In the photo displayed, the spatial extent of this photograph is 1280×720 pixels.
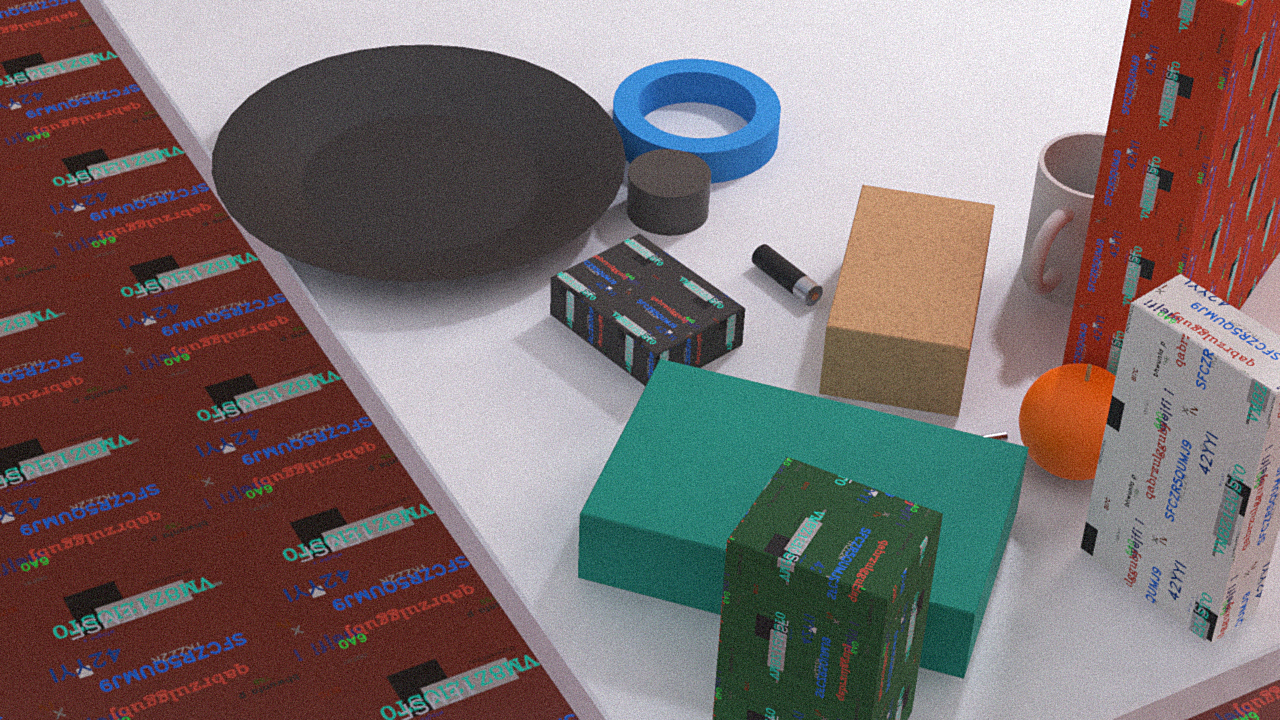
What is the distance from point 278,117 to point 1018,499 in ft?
1.79

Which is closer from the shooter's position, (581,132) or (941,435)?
(941,435)

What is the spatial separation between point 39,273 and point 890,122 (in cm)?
121.4

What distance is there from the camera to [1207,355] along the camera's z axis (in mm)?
1176

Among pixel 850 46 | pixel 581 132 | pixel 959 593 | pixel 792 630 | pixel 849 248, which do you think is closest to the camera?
pixel 792 630

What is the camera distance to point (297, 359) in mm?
2450

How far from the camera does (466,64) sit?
1.61 metres

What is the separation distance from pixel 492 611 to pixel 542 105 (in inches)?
28.33

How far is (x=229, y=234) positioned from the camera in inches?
102.52

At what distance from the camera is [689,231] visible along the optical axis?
4.963 ft

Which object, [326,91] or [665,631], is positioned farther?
[326,91]

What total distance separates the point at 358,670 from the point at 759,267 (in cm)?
79.1

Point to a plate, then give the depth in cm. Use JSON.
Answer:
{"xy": [418, 163], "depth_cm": 155.2}

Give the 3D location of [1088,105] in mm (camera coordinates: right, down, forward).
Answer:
(297, -169, 1638)

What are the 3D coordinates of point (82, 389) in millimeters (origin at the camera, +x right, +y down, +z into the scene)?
(-542, 29, 2403)

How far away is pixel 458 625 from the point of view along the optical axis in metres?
2.18

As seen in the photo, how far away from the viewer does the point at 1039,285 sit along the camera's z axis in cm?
142.9

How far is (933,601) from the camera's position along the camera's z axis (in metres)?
1.21
